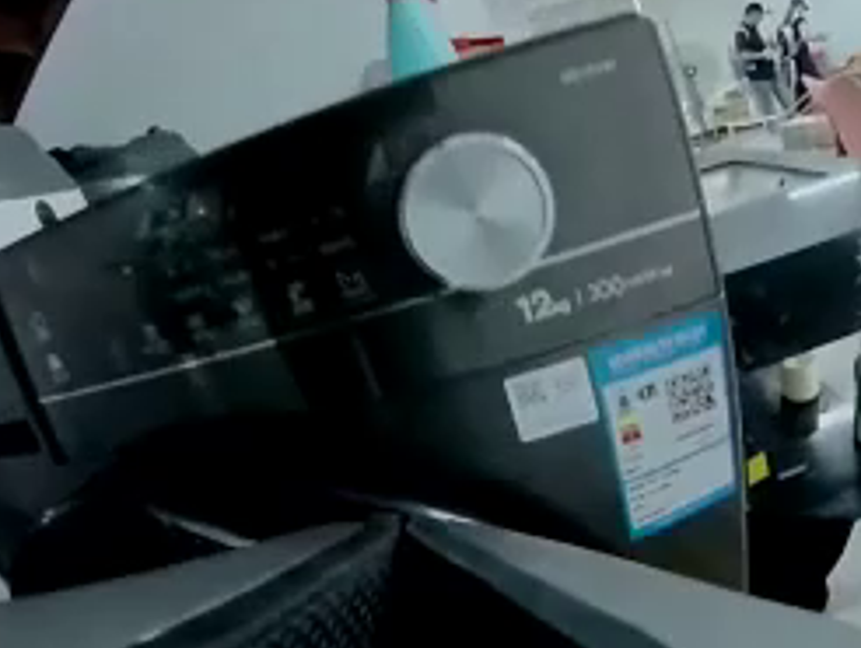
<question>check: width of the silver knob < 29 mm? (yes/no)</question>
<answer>no</answer>
